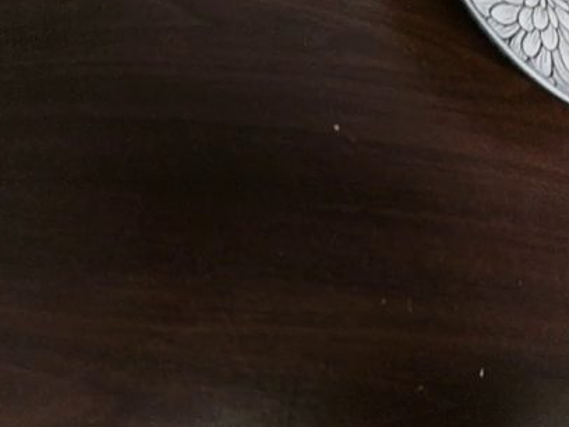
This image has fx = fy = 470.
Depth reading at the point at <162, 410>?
7.8 inches

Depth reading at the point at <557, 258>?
9.8 inches

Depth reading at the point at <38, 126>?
8.2 inches

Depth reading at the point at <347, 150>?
9.3 inches

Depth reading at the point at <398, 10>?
10.1 inches

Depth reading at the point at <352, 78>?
9.6 inches

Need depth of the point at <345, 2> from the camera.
9.9 inches

